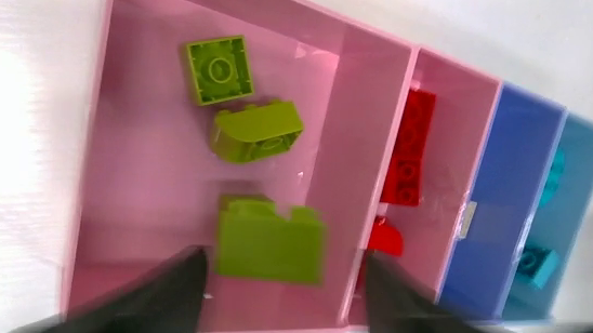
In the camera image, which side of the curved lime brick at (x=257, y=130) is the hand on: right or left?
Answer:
Right.
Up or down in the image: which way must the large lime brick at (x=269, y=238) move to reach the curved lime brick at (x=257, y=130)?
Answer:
Up.
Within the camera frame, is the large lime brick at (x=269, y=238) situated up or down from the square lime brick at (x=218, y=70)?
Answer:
Down.
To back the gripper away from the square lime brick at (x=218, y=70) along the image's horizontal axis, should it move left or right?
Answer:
Right.
